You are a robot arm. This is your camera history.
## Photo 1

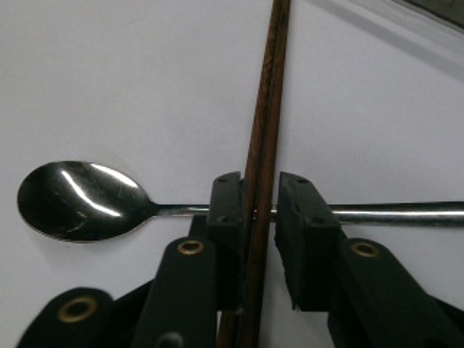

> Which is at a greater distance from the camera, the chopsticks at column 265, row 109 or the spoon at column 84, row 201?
the chopsticks
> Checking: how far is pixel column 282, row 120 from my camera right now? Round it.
15 centimetres
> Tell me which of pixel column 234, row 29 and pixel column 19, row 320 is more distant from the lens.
pixel column 234, row 29
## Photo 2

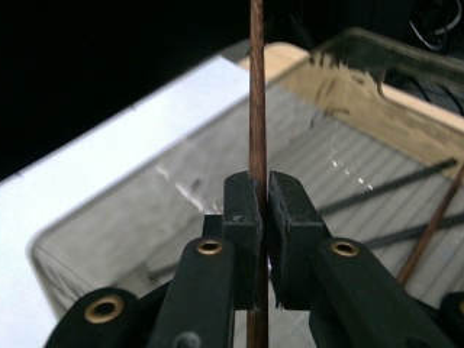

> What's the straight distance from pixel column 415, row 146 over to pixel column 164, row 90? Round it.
25 centimetres
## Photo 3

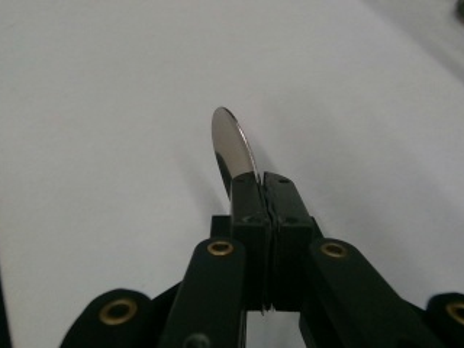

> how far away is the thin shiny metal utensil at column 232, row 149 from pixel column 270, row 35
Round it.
10 centimetres
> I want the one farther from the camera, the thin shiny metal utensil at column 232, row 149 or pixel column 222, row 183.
pixel column 222, row 183
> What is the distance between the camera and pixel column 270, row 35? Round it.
19 centimetres
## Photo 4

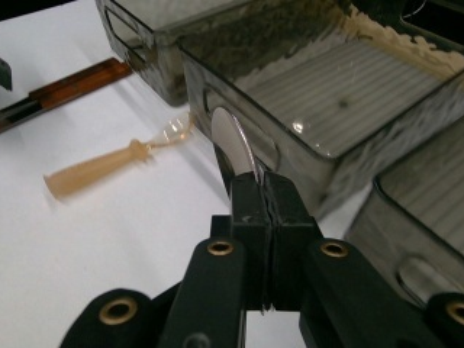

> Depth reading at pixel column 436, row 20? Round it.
32 centimetres
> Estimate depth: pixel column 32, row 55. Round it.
37 centimetres
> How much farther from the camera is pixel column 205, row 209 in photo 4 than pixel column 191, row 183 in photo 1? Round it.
10 centimetres
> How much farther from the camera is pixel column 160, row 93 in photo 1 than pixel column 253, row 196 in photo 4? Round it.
8 centimetres
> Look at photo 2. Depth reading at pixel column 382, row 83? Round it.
25 centimetres
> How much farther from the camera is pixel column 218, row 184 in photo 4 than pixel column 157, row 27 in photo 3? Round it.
6 centimetres
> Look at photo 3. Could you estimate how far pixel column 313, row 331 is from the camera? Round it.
7 centimetres
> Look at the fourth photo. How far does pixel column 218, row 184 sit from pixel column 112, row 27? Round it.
22 centimetres
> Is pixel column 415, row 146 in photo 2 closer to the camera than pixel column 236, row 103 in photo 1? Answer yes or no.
no
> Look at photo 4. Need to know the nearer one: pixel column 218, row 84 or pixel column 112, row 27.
pixel column 218, row 84
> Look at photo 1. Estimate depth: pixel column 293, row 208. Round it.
8 centimetres
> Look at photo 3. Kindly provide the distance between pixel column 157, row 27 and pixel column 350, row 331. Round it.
20 centimetres
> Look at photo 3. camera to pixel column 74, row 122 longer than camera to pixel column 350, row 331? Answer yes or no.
yes
